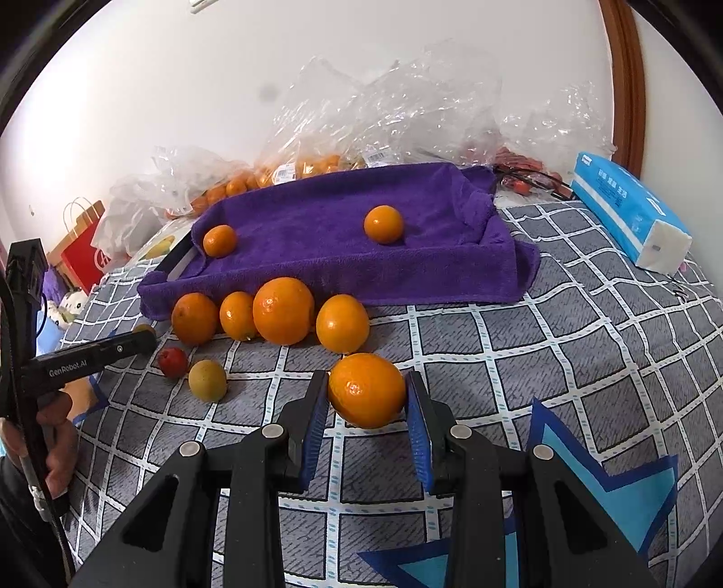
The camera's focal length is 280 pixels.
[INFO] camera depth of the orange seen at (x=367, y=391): 10 centimetres.
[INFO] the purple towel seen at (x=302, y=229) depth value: 29 centimetres.
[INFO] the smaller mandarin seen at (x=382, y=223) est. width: 3 centimetres.
